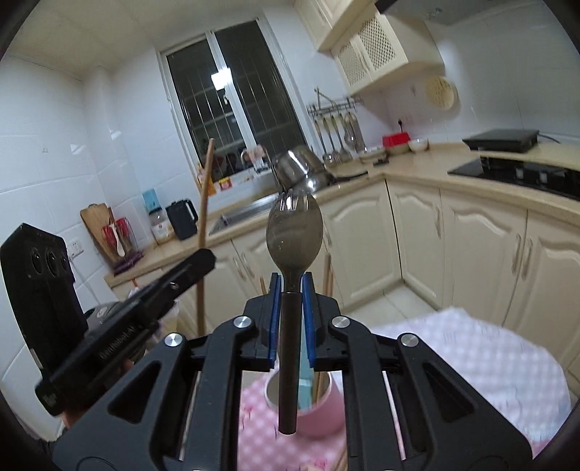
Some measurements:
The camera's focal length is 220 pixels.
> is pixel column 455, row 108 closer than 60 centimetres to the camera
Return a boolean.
False
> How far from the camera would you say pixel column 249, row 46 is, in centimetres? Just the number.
135.8
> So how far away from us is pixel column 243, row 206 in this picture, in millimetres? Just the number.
1529
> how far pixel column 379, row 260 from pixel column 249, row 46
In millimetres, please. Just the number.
1854
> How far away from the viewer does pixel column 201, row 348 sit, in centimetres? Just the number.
6.6
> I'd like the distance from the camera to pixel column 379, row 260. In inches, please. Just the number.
49.1
